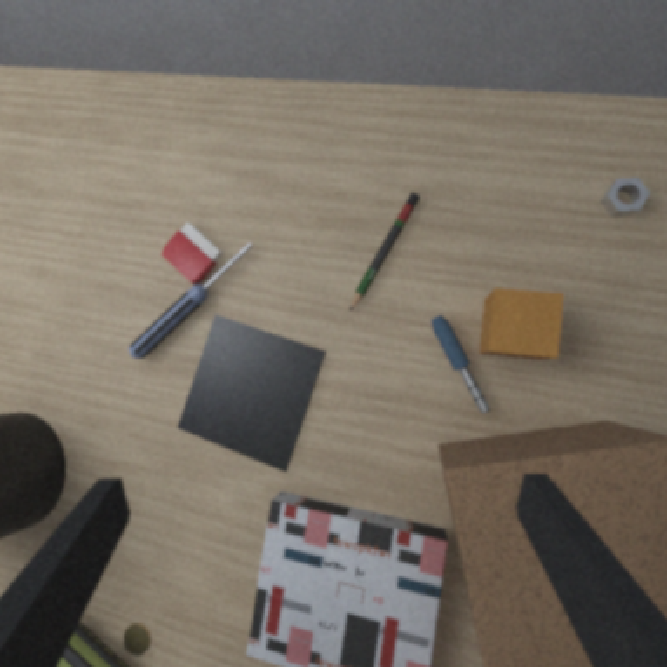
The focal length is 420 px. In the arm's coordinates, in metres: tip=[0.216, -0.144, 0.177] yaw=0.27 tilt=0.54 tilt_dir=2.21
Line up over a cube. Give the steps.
Cube: pixel (521, 324)
Where the gripper would land: (379, 419)
Offset right in the picture ~ 0.080 m
Offset up in the picture ~ 0.056 m
Picture right, in the arm's axes = (cos(yaw), sin(yaw)) = (cos(0.27), sin(0.27)) = (0.964, 0.267)
Picture up, in the arm's axes = (-sin(yaw), cos(yaw)) = (-0.267, 0.964)
Move = offset right * picture right + offset up * picture up = 0.080 * (0.964, 0.267) + 0.056 * (-0.267, 0.964) = (0.062, 0.075) m
New position = tip + move = (0.216, -0.144) + (0.062, 0.075) = (0.278, -0.069) m
Distance to move = sqrt(0.062**2 + 0.075**2) = 0.097 m
Lined up already (within 0.02 m)? 0.097 >= 0.02, so no
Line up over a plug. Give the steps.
Plug: pixel (458, 359)
Where the gripper would land: (379, 419)
Offset right in the picture ~ 0.049 m
Offset up in the picture ~ 0.038 m
Picture right, in the arm's axes = (cos(yaw), sin(yaw)) = (cos(0.27), sin(0.27)) = (0.964, 0.267)
Picture up, in the arm's axes = (-sin(yaw), cos(yaw)) = (-0.267, 0.964)
Move = offset right * picture right + offset up * picture up = 0.049 * (0.964, 0.267) + 0.038 * (-0.267, 0.964) = (0.037, 0.050) m
New position = tip + move = (0.216, -0.144) + (0.037, 0.050) = (0.253, -0.094) m
Distance to move = sqrt(0.037**2 + 0.050**2) = 0.062 m
Lined up already (within 0.02 m)? 0.062 >= 0.02, so no
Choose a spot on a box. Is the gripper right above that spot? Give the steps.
Box: pixel (345, 587)
Where the gripper would land: (379, 419)
Offset right in the picture ~ -0.019 m
Offset up in the picture ~ -0.094 m
Picture right, in the arm's axes = (cos(yaw), sin(yaw)) = (cos(0.27), sin(0.27)) = (0.964, 0.267)
Picture up, in the arm's axes = (-sin(yaw), cos(yaw)) = (-0.267, 0.964)
Move = offset right * picture right + offset up * picture up = -0.019 * (0.964, 0.267) + (-0.094) * (-0.267, 0.964) = (0.007, -0.096) m
New position = tip + move = (0.216, -0.144) + (0.007, -0.096) = (0.223, -0.240) m
Distance to move = sqrt(0.007**2 + (-0.096)**2) = 0.096 m
Lined up (within 0.02 m)? 0.096 >= 0.02, so no
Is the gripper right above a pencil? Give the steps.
Pencil: pixel (385, 248)
Where the gripper would land: (379, 419)
Offset right in the picture ~ 0.006 m
Offset up in the picture ~ 0.110 m
Picture right, in the arm's axes = (cos(yaw), sin(yaw)) = (cos(0.27), sin(0.27)) = (0.964, 0.267)
Picture up, in the arm's axes = (-sin(yaw), cos(yaw)) = (-0.267, 0.964)
Move = offset right * picture right + offset up * picture up = 0.006 * (0.964, 0.267) + 0.110 * (-0.267, 0.964) = (-0.024, 0.108) m
New position = tip + move = (0.216, -0.144) + (-0.024, 0.108) = (0.192, -0.036) m
Distance to move = sqrt((-0.024)**2 + 0.108**2) = 0.111 m
Lined up (within 0.02 m)? 0.111 >= 0.02, so no
